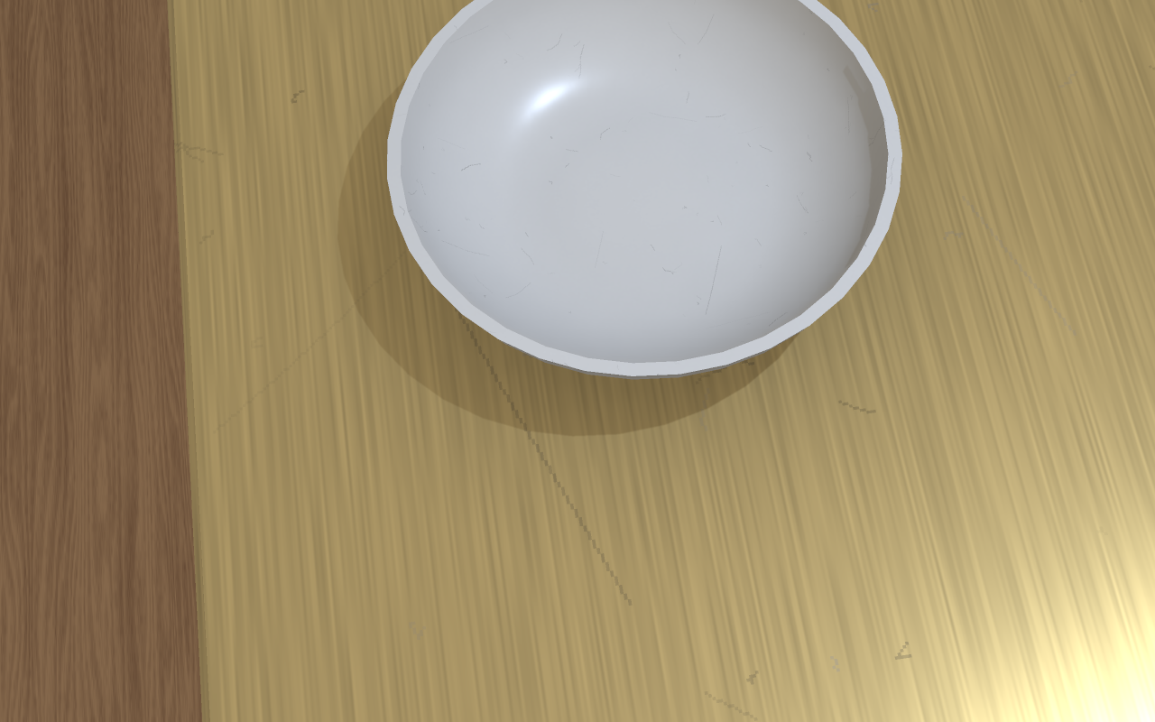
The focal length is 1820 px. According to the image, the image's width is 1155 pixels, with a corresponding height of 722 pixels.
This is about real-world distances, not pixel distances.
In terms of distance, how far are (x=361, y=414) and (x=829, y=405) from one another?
102 mm

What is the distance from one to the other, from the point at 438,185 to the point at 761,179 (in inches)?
2.90

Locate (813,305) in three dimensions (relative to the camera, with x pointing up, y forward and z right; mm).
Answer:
(11, 376, 49)

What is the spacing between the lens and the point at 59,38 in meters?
1.25

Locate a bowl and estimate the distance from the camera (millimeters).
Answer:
(643, 176), 418 millimeters

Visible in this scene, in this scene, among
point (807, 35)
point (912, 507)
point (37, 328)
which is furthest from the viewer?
point (37, 328)

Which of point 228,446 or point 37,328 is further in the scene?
point 37,328

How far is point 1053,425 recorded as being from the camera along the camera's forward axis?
1.281ft

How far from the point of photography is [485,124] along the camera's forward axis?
420 mm

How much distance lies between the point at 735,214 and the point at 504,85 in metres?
0.06

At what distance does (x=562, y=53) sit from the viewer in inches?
16.81

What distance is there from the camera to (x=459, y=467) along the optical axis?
0.39 m

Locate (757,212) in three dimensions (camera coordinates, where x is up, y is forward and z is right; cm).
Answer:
(3.4, 41.3, 4.1)

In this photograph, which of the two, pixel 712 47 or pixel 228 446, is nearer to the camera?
pixel 228 446

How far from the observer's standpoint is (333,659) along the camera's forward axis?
372mm

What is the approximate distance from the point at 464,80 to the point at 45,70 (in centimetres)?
89.9

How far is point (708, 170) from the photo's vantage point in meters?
0.42

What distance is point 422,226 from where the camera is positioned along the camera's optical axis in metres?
0.39
